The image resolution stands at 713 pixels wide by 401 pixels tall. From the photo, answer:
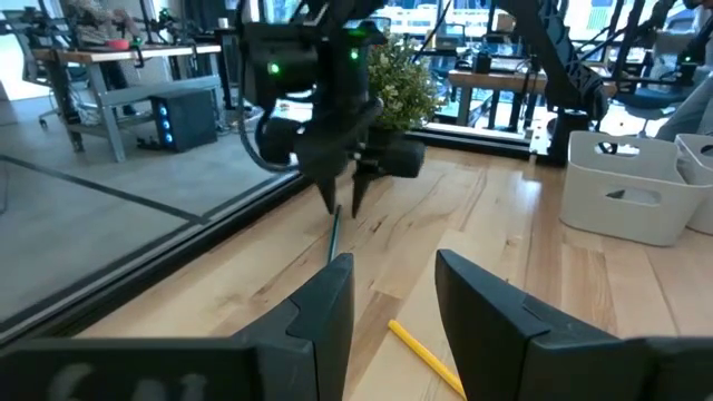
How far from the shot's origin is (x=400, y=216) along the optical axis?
1.589 ft

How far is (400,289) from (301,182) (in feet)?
0.88

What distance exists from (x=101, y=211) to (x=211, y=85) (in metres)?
1.97

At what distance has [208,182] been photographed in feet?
9.73

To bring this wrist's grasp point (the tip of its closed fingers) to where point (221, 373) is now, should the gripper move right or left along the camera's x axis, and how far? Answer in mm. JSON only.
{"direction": "left", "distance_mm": 24}

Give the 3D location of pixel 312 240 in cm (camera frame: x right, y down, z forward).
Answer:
(-5.7, 4.2, 43.0)

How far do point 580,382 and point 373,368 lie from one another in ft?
0.82

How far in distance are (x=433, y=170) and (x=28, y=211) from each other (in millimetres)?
2978

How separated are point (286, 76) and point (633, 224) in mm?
423

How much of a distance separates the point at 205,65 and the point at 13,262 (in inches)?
109.40

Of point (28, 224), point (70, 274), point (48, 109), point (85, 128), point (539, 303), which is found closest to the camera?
point (539, 303)

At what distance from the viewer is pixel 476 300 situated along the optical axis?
7.6cm

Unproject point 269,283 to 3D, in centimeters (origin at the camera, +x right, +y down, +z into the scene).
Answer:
(-9.0, 7.8, 35.7)

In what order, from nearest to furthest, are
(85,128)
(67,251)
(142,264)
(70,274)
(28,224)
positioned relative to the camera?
(142,264) < (70,274) < (67,251) < (28,224) < (85,128)

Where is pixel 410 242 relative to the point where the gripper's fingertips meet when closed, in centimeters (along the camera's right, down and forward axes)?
(4.9, 2.6, 31.8)

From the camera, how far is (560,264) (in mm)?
390

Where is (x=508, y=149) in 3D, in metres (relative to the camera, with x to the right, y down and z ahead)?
(0.291, -0.107, 0.706)

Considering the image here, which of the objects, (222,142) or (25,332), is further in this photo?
(222,142)

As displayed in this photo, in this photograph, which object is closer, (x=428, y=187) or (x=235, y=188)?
(x=428, y=187)

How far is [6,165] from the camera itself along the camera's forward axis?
3.16m

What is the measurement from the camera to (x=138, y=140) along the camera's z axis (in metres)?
3.71

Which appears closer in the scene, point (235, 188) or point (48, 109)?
point (235, 188)

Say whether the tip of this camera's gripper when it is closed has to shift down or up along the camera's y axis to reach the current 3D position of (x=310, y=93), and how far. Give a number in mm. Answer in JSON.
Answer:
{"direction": "up", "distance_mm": 128}

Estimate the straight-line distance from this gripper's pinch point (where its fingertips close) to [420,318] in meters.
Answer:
0.23

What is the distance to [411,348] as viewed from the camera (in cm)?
28.8

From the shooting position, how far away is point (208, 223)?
0.43 metres

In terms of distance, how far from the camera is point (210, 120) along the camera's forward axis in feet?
12.36
